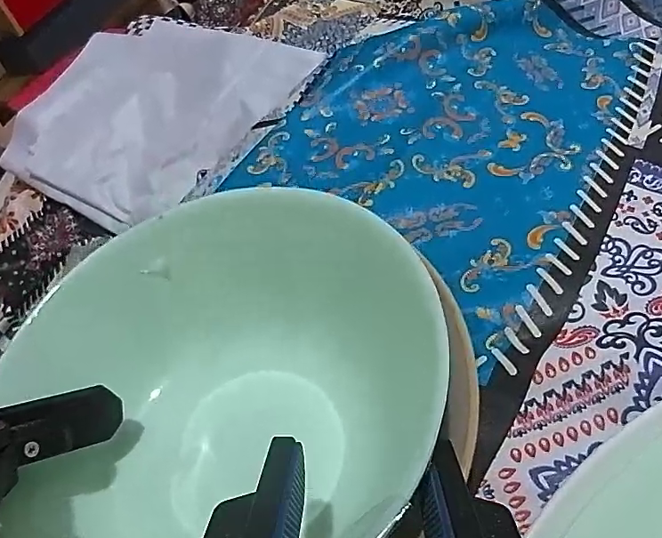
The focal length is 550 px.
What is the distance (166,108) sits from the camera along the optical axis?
615 millimetres

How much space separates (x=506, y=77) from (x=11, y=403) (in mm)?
285

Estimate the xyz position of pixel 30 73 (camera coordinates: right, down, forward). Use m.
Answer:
(-0.532, -0.359, 0.833)

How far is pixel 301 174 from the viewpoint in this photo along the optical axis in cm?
27.2

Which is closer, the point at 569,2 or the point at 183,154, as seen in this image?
the point at 569,2

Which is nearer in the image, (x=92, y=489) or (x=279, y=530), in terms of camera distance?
(x=279, y=530)

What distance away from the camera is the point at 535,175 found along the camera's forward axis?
9.36 inches

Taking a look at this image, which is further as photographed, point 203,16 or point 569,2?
point 203,16

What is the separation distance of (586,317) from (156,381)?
15.3 cm

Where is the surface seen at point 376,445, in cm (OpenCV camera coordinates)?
(1.1, 4.3, 13.1)

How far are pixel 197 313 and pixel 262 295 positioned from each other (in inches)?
0.95

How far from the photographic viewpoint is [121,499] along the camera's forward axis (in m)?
0.146

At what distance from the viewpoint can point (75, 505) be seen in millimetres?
139

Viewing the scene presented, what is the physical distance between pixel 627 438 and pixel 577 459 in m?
0.031

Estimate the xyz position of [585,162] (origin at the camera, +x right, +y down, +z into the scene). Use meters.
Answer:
(0.118, -0.052, 0.236)

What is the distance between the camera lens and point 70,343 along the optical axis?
163mm

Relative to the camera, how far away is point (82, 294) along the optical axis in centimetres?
16.5

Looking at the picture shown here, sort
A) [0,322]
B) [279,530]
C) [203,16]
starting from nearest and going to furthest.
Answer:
[279,530], [0,322], [203,16]

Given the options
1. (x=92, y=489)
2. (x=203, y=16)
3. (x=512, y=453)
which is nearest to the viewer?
(x=92, y=489)

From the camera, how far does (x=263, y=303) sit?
0.168 m

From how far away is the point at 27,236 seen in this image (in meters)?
0.608

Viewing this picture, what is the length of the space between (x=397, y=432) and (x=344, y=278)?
0.046 m

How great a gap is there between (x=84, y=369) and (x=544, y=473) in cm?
15.1
